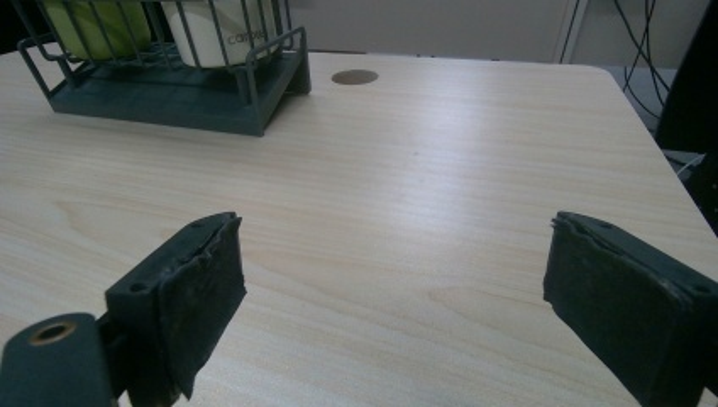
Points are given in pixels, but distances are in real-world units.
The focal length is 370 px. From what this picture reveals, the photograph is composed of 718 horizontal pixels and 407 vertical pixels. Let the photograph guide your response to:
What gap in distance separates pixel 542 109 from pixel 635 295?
0.919 ft

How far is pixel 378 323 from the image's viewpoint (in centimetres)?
15.0

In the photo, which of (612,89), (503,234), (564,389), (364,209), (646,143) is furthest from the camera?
(612,89)

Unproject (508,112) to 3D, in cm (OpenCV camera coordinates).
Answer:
(12.5, -7.5, 30.5)

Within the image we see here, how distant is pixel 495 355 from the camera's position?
136 mm

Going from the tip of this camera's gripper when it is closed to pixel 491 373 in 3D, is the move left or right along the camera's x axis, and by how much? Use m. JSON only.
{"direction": "right", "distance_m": 0.039}

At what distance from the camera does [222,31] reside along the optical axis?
10.14 inches

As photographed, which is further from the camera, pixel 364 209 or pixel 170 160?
pixel 170 160

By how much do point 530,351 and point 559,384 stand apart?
0.013 meters

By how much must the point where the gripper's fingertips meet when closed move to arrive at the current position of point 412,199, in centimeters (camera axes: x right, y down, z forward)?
(2.3, -0.9, 10.3)

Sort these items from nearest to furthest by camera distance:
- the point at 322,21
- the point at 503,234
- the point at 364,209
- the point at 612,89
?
the point at 503,234
the point at 364,209
the point at 612,89
the point at 322,21

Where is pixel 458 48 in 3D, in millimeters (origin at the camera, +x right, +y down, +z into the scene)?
(402, -625, 1481)

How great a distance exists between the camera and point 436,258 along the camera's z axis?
0.580 ft

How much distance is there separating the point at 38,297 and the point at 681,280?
22.9 cm

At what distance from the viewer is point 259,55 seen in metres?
0.277

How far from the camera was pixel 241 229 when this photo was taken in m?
0.199

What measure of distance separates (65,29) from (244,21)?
0.165m

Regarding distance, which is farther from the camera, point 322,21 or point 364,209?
point 322,21

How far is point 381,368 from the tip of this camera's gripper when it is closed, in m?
0.058

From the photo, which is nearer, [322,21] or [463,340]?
[463,340]

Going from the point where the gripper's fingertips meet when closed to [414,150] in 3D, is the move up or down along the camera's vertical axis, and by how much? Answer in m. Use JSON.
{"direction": "up", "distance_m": 0.044}

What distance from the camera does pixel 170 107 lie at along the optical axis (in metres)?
0.307

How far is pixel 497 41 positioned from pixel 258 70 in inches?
53.63

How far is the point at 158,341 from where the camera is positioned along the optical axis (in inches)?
2.34

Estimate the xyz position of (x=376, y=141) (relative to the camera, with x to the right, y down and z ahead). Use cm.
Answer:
(1.4, -4.6, 27.3)

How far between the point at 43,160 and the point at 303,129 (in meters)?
0.194

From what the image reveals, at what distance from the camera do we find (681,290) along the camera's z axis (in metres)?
0.060
